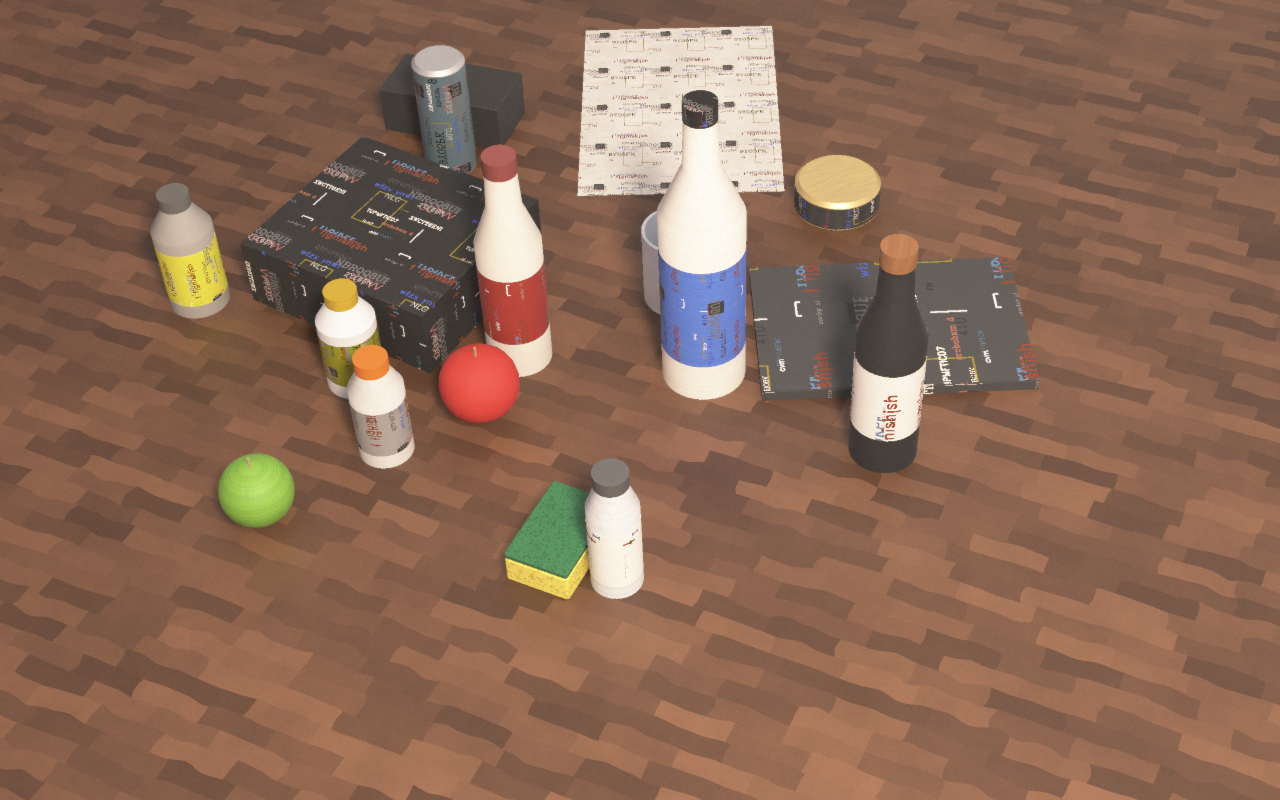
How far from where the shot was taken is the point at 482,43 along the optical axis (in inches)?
82.87

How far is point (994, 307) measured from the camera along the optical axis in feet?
5.737

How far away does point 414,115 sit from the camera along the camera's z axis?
1.968 m

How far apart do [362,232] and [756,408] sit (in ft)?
1.343

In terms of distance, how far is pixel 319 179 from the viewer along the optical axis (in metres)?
1.821

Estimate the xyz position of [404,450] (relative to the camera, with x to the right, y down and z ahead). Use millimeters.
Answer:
(-206, 44, 1641)

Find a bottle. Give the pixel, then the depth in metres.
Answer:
[702,263], 1.577 metres

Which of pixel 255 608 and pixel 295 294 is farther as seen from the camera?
pixel 295 294

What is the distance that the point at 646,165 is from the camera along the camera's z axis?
193.7 cm

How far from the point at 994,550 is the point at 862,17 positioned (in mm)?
792

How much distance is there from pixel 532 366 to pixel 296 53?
23.67 inches

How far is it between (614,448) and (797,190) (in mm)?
365

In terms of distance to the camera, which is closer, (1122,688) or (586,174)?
(1122,688)

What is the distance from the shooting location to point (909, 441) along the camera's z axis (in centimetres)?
160.1

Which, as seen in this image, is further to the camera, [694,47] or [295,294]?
[694,47]

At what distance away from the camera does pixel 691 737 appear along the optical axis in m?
1.432

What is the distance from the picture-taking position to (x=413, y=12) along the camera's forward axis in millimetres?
2154

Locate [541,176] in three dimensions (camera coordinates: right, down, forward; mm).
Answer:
(-101, -230, 1930)
